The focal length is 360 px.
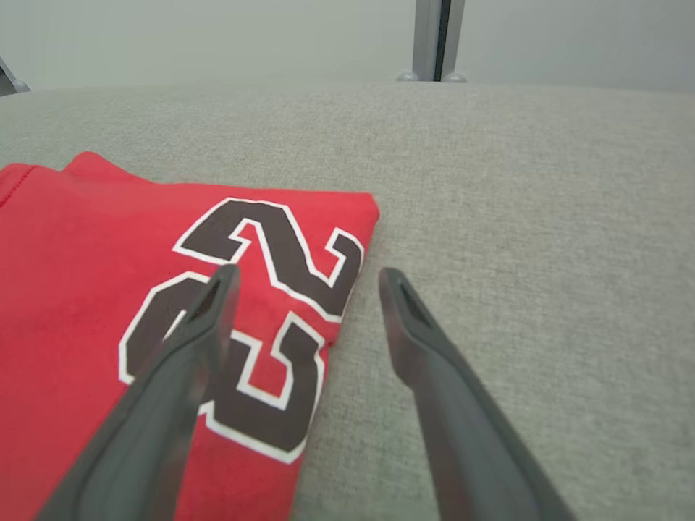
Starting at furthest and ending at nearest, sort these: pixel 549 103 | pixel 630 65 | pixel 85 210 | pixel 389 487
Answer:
pixel 630 65 > pixel 549 103 > pixel 85 210 > pixel 389 487

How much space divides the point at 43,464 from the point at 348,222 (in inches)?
5.30

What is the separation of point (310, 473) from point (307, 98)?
274mm

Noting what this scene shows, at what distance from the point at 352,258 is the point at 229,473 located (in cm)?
8.6

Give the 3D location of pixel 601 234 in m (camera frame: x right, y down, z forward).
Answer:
(0.117, -0.012, 0.172)

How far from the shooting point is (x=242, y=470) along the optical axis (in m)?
0.10

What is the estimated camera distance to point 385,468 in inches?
4.60

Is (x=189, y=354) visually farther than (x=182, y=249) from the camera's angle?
No

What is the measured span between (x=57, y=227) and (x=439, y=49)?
22.16 inches

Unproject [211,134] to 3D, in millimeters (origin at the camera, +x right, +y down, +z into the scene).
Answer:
(-104, -97, 259)

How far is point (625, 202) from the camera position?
0.18 m

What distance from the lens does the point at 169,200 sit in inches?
6.13

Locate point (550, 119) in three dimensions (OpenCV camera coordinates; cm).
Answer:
(13.4, -9.4, 24.2)

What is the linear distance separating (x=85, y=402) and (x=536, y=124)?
0.925 feet

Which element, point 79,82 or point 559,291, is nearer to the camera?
point 559,291

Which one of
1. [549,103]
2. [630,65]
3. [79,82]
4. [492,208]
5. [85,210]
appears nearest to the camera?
[85,210]

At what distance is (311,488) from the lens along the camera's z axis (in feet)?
0.38

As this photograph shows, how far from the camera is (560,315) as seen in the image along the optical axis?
0.480 feet

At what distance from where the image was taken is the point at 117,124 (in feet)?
0.96

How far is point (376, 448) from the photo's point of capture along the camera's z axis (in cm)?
12.1

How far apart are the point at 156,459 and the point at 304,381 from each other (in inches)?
2.52

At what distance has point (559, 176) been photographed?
200 mm

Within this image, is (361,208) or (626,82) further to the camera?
(626,82)
